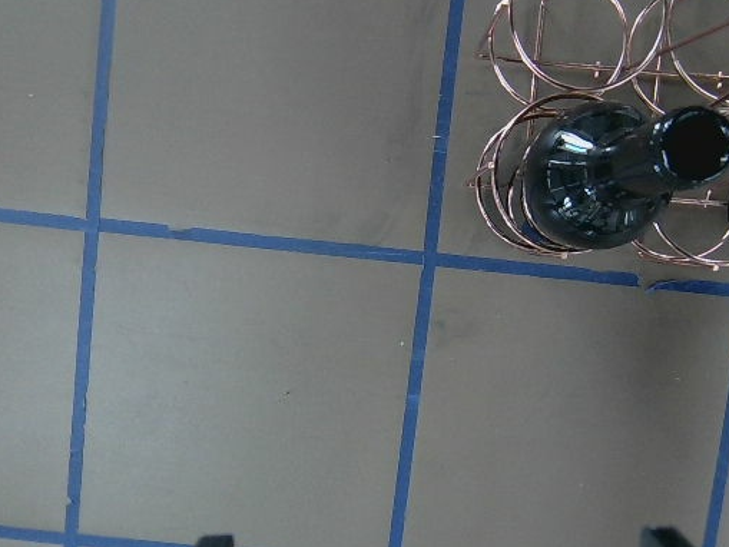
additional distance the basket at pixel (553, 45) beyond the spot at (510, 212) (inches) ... 2.5
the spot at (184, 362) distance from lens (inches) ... 19.4
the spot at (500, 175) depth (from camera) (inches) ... 18.6
